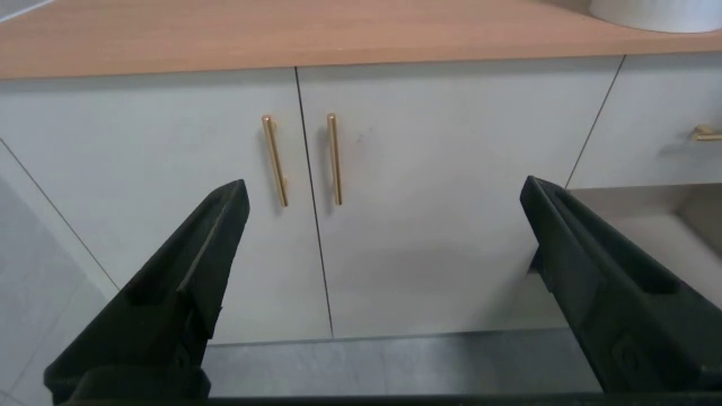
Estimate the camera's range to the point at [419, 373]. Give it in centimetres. That's 94.3 cm.
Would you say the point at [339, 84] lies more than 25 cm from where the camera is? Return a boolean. true
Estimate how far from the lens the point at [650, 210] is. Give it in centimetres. About 79.6 cm.
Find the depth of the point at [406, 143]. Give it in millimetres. 510 mm.
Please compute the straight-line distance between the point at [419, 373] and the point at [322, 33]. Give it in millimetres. Estimated: 842 mm.
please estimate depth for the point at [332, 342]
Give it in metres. Depth: 1.000 m.
